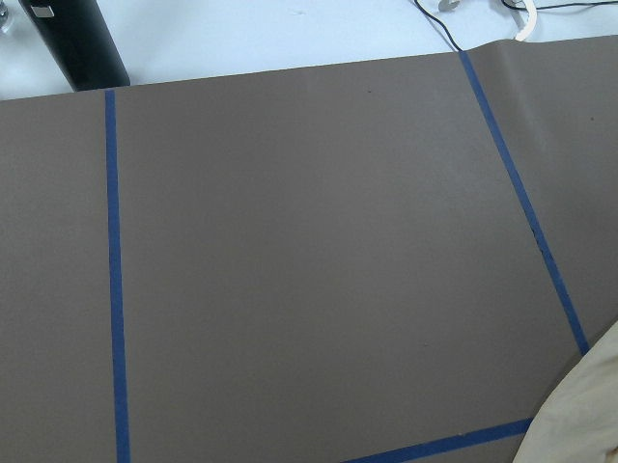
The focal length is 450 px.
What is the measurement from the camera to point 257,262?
1.359 feet

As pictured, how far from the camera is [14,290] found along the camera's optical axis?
39.0 centimetres

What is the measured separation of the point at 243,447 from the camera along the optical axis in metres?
0.355

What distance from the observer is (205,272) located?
407 millimetres

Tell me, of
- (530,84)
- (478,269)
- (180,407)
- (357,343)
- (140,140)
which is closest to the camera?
(180,407)

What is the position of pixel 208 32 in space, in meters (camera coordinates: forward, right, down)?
(0.650, -0.147, -0.293)

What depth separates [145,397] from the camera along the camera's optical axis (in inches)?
14.33

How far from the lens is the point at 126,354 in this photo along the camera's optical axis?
376 millimetres

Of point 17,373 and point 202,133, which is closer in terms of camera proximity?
point 17,373

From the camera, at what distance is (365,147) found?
47.0 centimetres

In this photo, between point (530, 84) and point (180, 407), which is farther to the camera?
point (530, 84)

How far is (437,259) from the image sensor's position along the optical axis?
0.427 m

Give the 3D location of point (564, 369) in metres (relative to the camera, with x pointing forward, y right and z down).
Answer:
(0.395, 0.225, 0.120)

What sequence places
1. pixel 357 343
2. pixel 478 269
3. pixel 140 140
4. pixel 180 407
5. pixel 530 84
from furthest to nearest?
pixel 530 84
pixel 140 140
pixel 478 269
pixel 357 343
pixel 180 407

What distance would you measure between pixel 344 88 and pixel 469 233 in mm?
208

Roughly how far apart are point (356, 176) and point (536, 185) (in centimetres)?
18.8

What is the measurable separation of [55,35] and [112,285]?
28.5 centimetres

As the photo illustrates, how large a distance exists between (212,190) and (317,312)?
0.512 feet

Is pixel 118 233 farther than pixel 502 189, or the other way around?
pixel 502 189

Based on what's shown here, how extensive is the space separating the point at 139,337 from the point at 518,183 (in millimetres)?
395

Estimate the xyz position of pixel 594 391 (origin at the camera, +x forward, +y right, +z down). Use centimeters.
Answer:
(38.2, 24.4, 13.4)

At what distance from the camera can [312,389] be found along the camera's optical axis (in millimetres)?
375

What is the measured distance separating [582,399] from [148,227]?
412 mm
